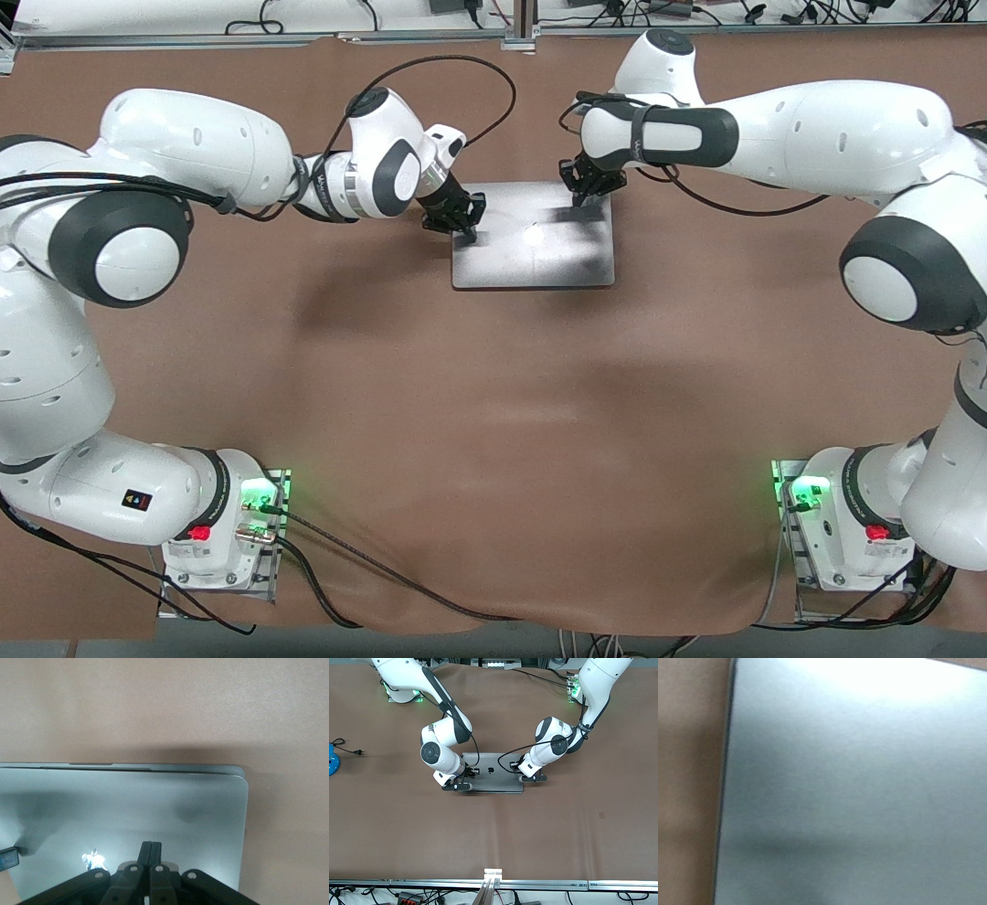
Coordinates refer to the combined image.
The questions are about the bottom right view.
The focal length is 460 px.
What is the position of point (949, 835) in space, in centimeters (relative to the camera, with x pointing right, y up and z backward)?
(4.8, -2.0, -16.8)

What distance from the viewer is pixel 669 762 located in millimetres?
151

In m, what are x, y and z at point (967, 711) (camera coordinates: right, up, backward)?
(0.052, 0.025, -0.160)

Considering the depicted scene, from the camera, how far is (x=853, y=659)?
0.482ft

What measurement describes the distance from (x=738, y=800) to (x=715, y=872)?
0.026 meters

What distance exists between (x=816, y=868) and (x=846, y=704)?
0.057m

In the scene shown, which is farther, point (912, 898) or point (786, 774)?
point (912, 898)

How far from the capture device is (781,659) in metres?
0.142

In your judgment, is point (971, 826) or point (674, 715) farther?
point (971, 826)

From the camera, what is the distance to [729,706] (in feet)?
0.467

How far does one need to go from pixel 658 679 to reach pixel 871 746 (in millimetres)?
70

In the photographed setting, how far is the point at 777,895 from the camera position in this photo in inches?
6.14

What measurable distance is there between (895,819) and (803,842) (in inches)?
1.32

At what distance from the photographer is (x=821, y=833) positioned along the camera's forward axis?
0.509ft

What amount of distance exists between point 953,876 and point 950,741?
2.08 inches

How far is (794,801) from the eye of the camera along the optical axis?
0.151m

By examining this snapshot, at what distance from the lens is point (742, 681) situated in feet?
0.461

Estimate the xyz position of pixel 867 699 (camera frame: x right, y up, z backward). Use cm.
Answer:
(1.5, 2.7, -15.0)

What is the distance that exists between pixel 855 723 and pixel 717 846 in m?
0.060

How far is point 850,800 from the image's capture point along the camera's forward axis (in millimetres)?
155
